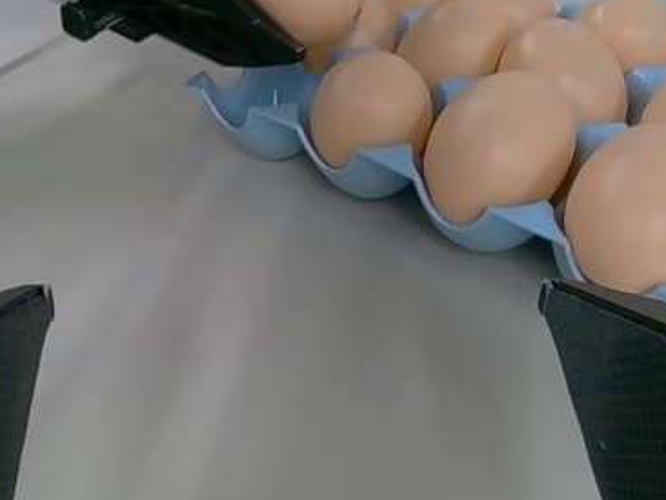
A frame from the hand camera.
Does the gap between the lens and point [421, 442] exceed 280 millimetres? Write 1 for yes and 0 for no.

0

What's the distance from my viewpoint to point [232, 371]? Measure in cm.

~20.4 centimetres

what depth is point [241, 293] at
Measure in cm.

~22.7 centimetres

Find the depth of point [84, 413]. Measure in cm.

~19.2 centimetres

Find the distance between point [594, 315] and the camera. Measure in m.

~0.093 metres

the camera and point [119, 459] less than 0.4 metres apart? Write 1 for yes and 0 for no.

1

